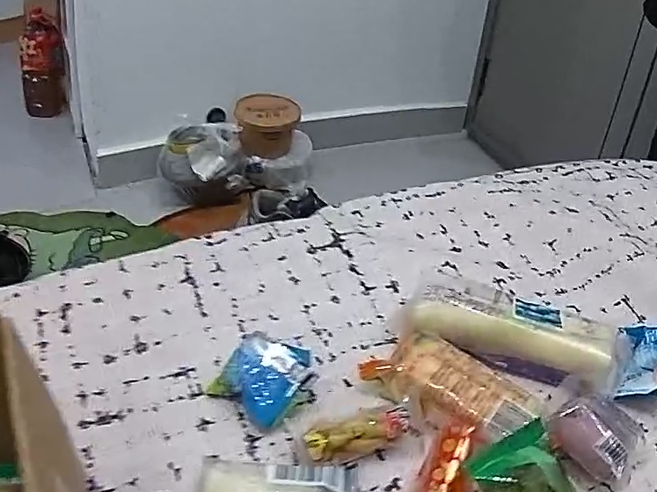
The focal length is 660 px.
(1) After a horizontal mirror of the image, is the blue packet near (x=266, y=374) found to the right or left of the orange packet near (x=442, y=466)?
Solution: Right
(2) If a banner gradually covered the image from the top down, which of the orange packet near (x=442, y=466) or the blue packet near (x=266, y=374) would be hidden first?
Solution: The blue packet
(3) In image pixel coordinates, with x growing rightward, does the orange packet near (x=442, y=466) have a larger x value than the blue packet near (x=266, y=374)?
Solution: Yes
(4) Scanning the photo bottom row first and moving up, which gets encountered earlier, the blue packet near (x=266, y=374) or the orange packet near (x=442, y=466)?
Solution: The orange packet
